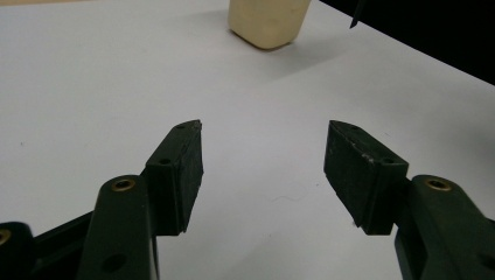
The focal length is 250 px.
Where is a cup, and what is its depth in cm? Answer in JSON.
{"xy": [269, 23], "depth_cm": 30.1}
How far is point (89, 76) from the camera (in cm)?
23.4
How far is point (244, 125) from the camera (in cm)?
22.9
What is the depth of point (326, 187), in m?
0.20
